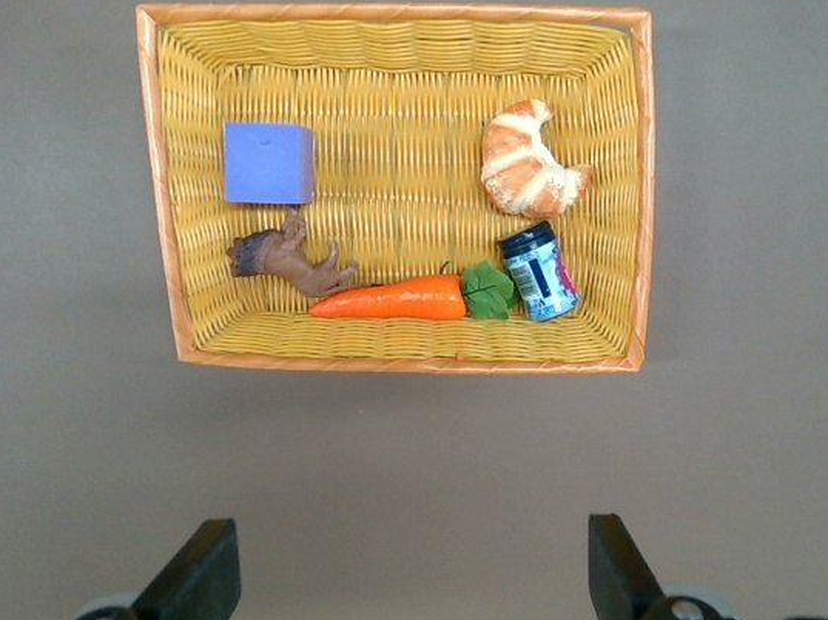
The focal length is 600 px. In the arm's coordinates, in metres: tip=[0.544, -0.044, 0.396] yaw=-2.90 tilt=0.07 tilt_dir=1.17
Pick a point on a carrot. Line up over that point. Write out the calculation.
Carrot: at (432, 296)
Where the gripper would land: (456, 306)
Error right in the image ≈ -0.021 m
Error up in the image ≈ 0.008 m
Image right, in the arm's axes = (cos(yaw), sin(yaw)) = (cos(-2.90), sin(-2.90)) = (-0.971, -0.239)
Image up, in the arm's axes = (-sin(yaw), cos(yaw)) = (0.239, -0.971)
Move = error right × image right + error up × image up = -0.021 × (-0.971, -0.239) + 0.008 × (0.239, -0.971) = (0.022, -0.003) m
Goal = tip + move = (0.544, -0.044) + (0.022, -0.003) = (0.566, -0.047) m
Distance to move = √(0.022² + (-0.003)²) = 0.022 m
Already lined up (within 0.02 m)? 0.022 ≥ 0.02, so no
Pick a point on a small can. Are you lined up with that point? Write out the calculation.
Small can: at (532, 252)
Where the gripper would land: (456, 306)
Error right in the image ≈ 0.064 m
Error up in the image ≈ 0.046 m
Image right, in the arm's axes = (cos(yaw), sin(yaw)) = (cos(-2.90), sin(-2.90)) = (-0.971, -0.239)
Image up, in the arm's axes = (-sin(yaw), cos(yaw)) = (0.239, -0.971)
Move = error right × image right + error up × image up = 0.064 × (-0.971, -0.239) + 0.046 × (0.239, -0.971) = (-0.051, -0.060) m
Goal = tip + move = (0.544, -0.044) + (-0.051, -0.060) = (0.493, -0.104) m
Distance to move = √((-0.051)² + (-0.060)²) = 0.079 m
Lined up (within 0.02 m)? 0.079 ≥ 0.02, so no
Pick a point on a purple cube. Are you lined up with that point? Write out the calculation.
Purple cube: at (269, 155)
Where the gripper would land: (456, 306)
Error right in the image ≈ -0.145 m
Error up in the image ≈ 0.127 m
Image right, in the arm's axes = (cos(yaw), sin(yaw)) = (cos(-2.90), sin(-2.90)) = (-0.971, -0.239)
Image up, in the arm's axes = (-sin(yaw), cos(yaw)) = (0.239, -0.971)
Move = error right × image right + error up × image up = -0.145 × (-0.971, -0.239) + 0.127 × (0.239, -0.971) = (0.171, -0.089) m
Goal = tip + move = (0.544, -0.044) + (0.171, -0.089) = (0.715, -0.133) m
Distance to move = √(0.171² + (-0.089)²) = 0.193 m
Lined up (within 0.02 m)? 0.193 ≥ 0.02, so no
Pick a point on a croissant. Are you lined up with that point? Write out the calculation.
Croissant: at (525, 181)
Where the gripper would land: (456, 306)
Error right in the image ≈ 0.058 m
Error up in the image ≈ 0.104 m
Image right, in the arm's axes = (cos(yaw), sin(yaw)) = (cos(-2.90), sin(-2.90)) = (-0.971, -0.239)
Image up, in the arm's axes = (-sin(yaw), cos(yaw)) = (0.239, -0.971)
Move = error right × image right + error up × image up = 0.058 × (-0.971, -0.239) + 0.104 × (0.239, -0.971) = (-0.031, -0.115) m
Goal = tip + move = (0.544, -0.044) + (-0.031, -0.115) = (0.513, -0.159) m
Distance to move = √((-0.031)² + (-0.115)²) = 0.119 m
Lined up (within 0.02 m)? 0.119 ≥ 0.02, so no
